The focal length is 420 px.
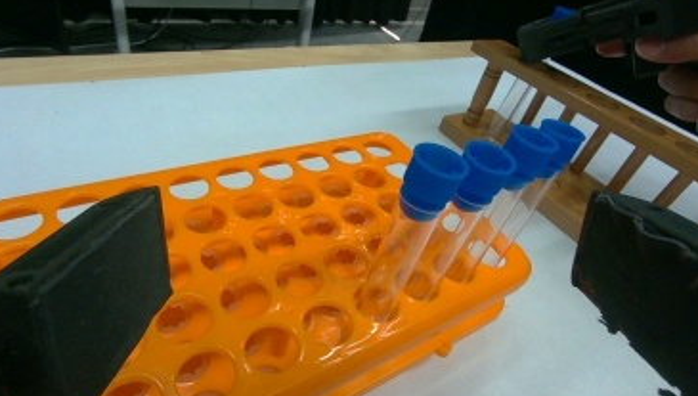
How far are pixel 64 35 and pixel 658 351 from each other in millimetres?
1725

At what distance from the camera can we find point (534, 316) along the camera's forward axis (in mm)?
241

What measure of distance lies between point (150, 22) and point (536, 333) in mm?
2159

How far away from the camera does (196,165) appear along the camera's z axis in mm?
202

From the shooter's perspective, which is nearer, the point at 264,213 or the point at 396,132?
the point at 264,213

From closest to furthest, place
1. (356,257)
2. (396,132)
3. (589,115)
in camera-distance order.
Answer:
(356,257), (589,115), (396,132)

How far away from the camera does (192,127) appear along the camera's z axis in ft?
1.023

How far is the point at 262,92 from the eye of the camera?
0.374 meters

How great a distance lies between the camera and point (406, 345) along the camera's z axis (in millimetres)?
160

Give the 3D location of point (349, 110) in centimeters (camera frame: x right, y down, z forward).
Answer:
(-0.1, -8.1, 38.2)

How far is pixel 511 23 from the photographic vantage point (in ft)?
4.207

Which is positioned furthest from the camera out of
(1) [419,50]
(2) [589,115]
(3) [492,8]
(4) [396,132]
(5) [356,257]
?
(3) [492,8]

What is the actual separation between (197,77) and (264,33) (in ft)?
6.328

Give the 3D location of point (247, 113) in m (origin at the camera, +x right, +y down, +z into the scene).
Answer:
(-0.085, -0.070, 0.342)

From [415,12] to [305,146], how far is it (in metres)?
2.754

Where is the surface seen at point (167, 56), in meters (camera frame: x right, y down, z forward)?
(-0.198, -0.154, 0.437)

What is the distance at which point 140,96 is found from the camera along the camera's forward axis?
1.080 feet

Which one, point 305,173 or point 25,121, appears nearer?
point 305,173

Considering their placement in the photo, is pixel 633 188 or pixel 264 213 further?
pixel 633 188

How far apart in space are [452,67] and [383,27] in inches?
87.75

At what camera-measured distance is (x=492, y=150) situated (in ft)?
0.439

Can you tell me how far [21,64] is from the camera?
0.366 m

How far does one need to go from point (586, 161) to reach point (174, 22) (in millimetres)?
2112
